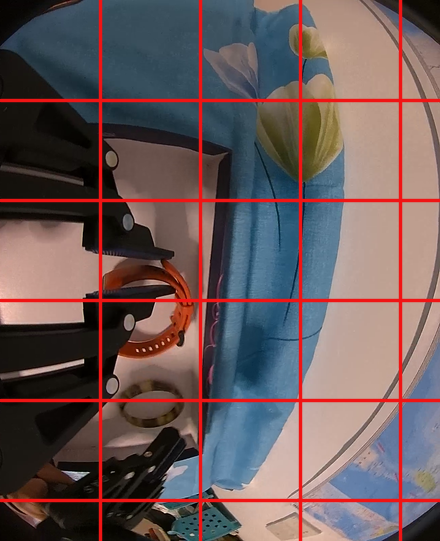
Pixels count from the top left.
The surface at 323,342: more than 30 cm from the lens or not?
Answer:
no
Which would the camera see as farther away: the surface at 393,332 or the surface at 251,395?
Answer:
the surface at 251,395
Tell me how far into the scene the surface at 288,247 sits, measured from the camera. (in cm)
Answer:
18.0 cm
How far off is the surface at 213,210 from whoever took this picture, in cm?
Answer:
12.9 cm
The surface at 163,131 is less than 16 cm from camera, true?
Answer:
yes
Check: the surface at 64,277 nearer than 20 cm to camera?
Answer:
yes
